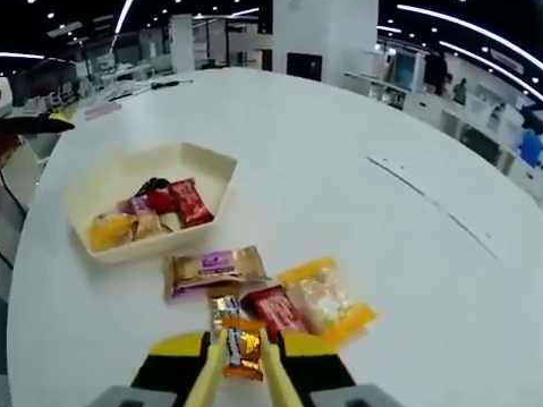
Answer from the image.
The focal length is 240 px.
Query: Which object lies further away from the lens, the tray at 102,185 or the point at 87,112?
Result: The point at 87,112, it's more distant.
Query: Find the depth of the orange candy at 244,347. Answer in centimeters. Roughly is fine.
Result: Estimated at 10 cm.
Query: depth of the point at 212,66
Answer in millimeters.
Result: Roughly 5528 mm from the viewpoint.
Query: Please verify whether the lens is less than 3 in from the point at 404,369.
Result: no
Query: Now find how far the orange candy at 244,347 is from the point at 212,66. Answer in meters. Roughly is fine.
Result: Straight line: 6.78 m.
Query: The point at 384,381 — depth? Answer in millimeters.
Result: The depth is 123 mm.
